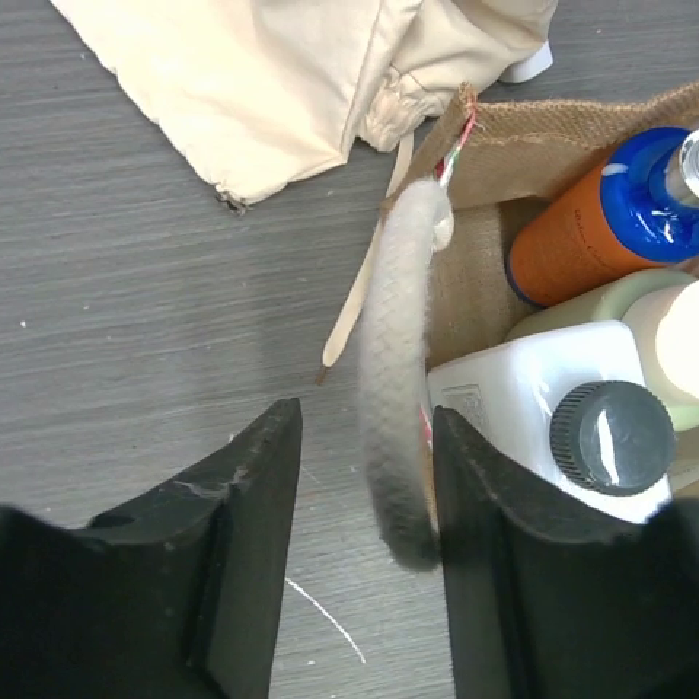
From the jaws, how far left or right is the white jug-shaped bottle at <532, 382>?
Right: 55mm.
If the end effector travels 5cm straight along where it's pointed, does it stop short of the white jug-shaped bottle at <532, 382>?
No.
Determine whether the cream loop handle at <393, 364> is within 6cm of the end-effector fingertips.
Yes.
